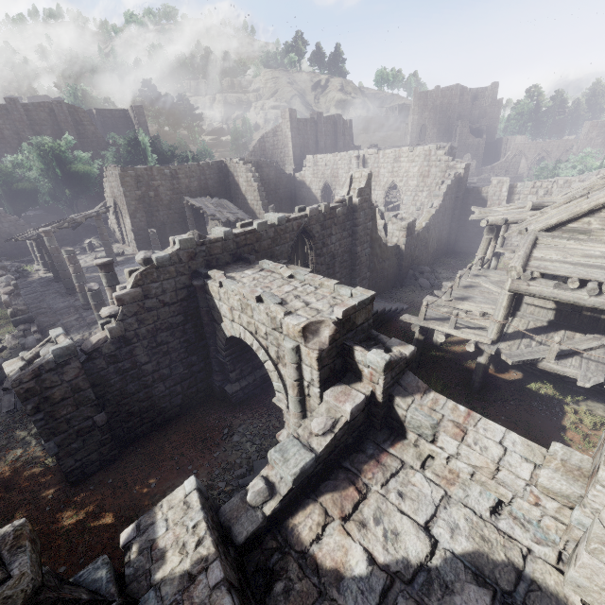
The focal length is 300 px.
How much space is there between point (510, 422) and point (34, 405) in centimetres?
1362

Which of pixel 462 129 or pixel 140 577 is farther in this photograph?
pixel 462 129

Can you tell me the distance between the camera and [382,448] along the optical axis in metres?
6.86

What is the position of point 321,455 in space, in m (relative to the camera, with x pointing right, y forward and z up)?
(0.40, 6.19, -3.12)

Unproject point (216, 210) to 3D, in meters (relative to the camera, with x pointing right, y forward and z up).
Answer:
(-7.27, 25.70, 7.83)

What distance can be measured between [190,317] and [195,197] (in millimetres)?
22970

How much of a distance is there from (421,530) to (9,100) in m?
52.3

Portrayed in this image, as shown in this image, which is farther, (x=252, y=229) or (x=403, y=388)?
(x=252, y=229)

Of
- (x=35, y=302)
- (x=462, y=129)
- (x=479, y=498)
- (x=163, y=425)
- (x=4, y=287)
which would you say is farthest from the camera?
(x=462, y=129)

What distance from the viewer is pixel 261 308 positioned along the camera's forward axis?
24.9 ft

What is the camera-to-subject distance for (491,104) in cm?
7338

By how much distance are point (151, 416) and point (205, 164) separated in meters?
26.1

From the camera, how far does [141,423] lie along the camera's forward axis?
989 centimetres

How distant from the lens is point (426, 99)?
248 ft

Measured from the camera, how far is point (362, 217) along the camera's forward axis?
1584cm

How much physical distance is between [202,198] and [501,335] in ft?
83.5

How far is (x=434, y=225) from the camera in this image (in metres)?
24.1

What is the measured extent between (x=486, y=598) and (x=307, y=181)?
122ft

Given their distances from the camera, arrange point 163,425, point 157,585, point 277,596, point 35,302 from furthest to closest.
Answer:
point 35,302 > point 163,425 > point 277,596 > point 157,585

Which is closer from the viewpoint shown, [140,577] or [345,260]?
[140,577]

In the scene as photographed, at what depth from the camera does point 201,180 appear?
29484 millimetres

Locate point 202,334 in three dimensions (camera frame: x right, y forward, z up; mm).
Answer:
(-3557, 10789, -1129)

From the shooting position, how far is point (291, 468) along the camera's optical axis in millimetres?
5734
